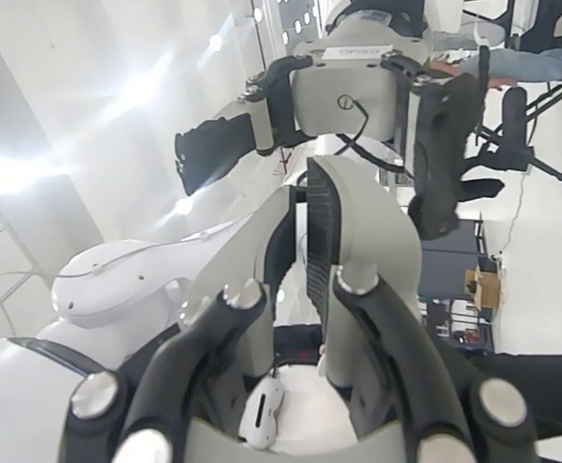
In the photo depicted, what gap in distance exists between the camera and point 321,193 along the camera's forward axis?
0.109 metres

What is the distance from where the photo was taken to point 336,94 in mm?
188

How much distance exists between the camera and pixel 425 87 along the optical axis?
162mm

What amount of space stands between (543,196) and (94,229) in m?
3.875

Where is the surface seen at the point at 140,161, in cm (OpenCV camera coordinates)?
(-146.9, -76.7, 421.3)

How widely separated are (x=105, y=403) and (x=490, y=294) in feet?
14.794

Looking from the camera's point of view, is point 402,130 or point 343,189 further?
point 402,130

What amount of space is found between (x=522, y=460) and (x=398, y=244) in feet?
0.149

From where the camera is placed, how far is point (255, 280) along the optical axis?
9.2 centimetres

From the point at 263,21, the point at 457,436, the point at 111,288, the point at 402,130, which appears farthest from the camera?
the point at 263,21

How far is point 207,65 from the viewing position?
4904 mm

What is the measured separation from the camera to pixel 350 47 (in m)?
0.199

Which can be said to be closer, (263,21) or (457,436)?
(457,436)

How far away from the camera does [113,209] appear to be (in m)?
4.008

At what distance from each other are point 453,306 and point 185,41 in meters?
4.259

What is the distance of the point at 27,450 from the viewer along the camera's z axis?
28.8cm

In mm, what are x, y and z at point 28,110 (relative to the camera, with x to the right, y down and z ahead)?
(-2054, -1011, 3252)

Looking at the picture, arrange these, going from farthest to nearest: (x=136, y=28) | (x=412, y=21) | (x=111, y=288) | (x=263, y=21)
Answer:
1. (x=263, y=21)
2. (x=136, y=28)
3. (x=111, y=288)
4. (x=412, y=21)

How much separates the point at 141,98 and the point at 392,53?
4430mm

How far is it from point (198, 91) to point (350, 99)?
5029 millimetres

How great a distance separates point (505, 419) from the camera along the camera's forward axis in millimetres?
67

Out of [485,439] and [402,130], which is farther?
[402,130]

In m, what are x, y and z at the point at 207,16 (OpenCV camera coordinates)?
(-0.923, -2.745, 4.786)
